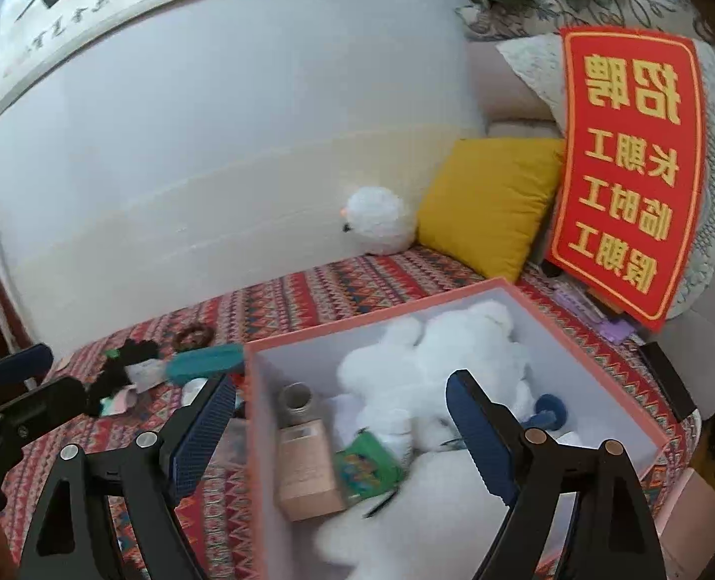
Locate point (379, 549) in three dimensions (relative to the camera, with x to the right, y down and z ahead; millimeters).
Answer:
(21, 205, 183)

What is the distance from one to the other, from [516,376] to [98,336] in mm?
1044

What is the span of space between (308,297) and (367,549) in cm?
51.4

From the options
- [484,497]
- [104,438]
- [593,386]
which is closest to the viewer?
[484,497]

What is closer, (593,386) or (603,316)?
(593,386)

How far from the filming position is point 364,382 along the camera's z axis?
33.7 cm

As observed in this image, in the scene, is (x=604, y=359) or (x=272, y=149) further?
(x=272, y=149)

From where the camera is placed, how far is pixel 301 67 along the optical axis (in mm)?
618

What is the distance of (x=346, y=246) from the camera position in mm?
841

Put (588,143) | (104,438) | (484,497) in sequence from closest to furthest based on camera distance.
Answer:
(484,497) → (104,438) → (588,143)

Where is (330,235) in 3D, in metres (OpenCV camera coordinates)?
(-0.071, -0.146, 0.814)

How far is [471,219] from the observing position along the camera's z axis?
65.8 cm

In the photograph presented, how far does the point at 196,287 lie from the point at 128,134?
45.9 centimetres

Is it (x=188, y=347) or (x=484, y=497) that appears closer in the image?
(x=484, y=497)

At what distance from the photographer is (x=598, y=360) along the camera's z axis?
14.94 inches

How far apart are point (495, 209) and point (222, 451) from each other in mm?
667

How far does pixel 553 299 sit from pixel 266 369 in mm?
533

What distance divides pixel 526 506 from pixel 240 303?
70.4 cm

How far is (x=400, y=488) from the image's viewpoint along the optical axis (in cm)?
23.5

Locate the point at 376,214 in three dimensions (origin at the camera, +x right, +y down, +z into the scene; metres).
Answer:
(0.046, -0.183, 0.736)

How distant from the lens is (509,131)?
0.717m

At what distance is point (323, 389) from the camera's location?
15.67 inches

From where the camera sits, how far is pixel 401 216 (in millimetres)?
744
